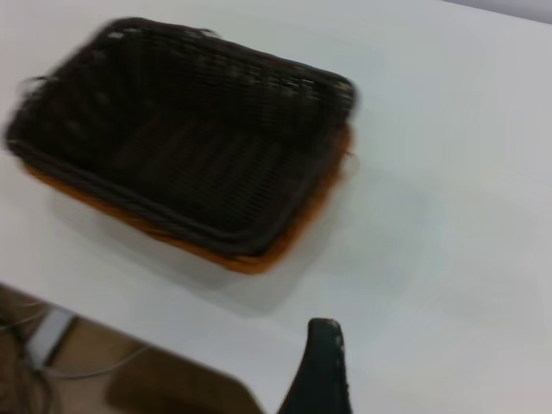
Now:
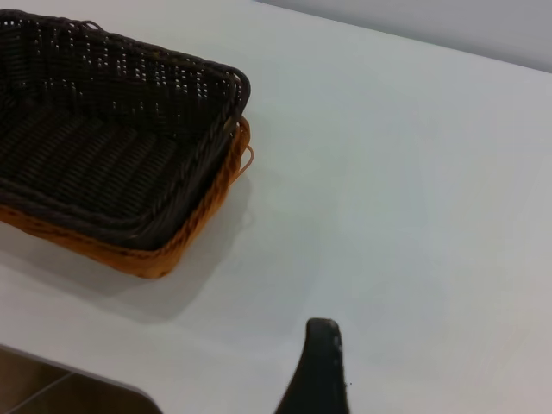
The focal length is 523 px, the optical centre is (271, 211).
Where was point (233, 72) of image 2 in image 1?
[344, 81]
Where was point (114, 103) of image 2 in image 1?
[224, 106]
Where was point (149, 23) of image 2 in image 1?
[259, 18]
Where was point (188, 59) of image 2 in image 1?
[297, 67]
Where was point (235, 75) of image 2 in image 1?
[345, 84]
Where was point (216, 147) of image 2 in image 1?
[321, 160]
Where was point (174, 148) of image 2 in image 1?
[279, 151]
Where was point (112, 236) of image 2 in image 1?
[223, 249]
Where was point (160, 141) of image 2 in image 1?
[267, 142]
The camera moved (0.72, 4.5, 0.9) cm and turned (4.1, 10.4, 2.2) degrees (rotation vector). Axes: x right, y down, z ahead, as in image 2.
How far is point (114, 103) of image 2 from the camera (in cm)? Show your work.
Match in image 1: (224, 106)
Lens distortion: small
With the camera's turn undone = (224, 106) rotated by (-4.1, -10.4, -2.2) degrees = (123, 145)
Disparity in y = 145 - 103 = 42 px
Pixels from centre = 145 - 211 = -66 px
Depth = (focal length * move down - pixels from centre * move ahead) / disparity = (523 * 4.5 - (-66) * 0.9) / 42 = (2353.5 - (-59.4)) / 42 = 2412.9 / 42 = 57.5 cm
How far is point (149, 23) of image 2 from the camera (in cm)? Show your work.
Match in image 1: (259, 18)
Lens distortion: small
With the camera's turn undone = (259, 18) rotated by (-4.1, -10.4, -2.2) degrees = (157, 58)
Disparity in y = 58 - 23 = 35 px
Pixels from centre = 58 - 211 = -153 px
Depth = (focal length * move down - pixels from centre * move ahead) / disparity = (523 * 4.5 - (-153) * 0.9) / 35 = (2353.5 - (-137.7)) / 35 = 2491.2 / 35 = 71.2 cm
